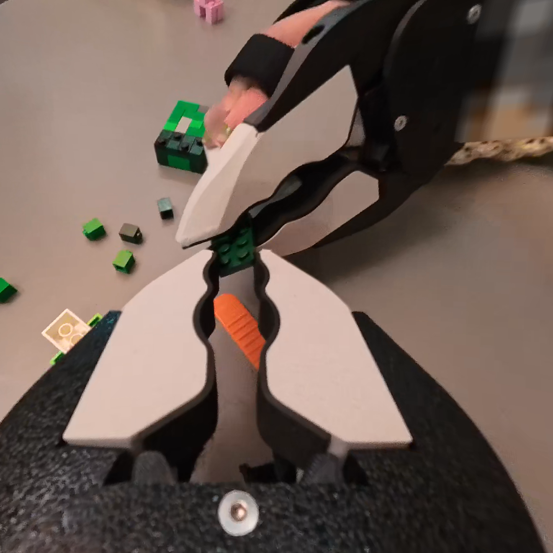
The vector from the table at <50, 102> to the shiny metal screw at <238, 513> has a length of 0.306 metres.
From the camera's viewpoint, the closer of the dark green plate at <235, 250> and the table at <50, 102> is the dark green plate.
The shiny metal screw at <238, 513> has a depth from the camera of 0.052 metres.
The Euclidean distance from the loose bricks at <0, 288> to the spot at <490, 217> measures 0.297 metres.
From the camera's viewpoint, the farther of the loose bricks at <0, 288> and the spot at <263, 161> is the loose bricks at <0, 288>.
